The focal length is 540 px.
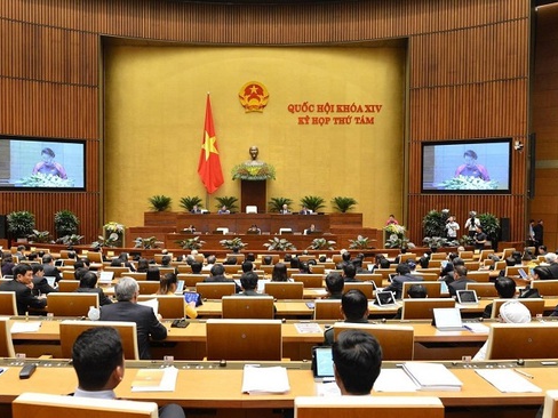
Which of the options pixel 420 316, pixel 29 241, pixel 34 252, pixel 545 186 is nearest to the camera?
pixel 420 316

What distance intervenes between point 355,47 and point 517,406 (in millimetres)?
16113

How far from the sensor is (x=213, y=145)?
17048mm

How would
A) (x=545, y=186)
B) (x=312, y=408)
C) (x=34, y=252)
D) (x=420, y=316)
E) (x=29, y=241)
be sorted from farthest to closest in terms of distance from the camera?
(x=545, y=186) → (x=29, y=241) → (x=34, y=252) → (x=420, y=316) → (x=312, y=408)

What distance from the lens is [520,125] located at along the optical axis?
601 inches

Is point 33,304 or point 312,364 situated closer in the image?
point 312,364

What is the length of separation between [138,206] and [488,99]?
1112cm

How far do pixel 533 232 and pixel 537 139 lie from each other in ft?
10.2

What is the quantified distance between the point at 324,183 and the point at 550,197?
6829mm

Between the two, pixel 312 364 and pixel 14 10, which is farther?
pixel 14 10

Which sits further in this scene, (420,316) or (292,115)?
(292,115)

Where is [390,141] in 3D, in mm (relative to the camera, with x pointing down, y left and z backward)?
(-2210, -3610, -17649)

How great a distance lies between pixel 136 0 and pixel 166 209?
653cm

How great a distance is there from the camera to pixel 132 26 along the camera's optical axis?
16483 mm

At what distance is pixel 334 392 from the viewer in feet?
8.55

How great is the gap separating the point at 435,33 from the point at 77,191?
1171 cm

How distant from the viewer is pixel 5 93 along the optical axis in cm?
1485

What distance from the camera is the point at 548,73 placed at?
1666cm

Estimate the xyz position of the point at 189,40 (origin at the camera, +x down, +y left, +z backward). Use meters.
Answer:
(-5.35, 2.85, -16.97)

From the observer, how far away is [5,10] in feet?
48.6

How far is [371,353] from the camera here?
83.5 inches

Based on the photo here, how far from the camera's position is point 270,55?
1750cm

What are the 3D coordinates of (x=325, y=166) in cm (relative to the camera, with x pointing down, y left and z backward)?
(-140, -150, -1762)
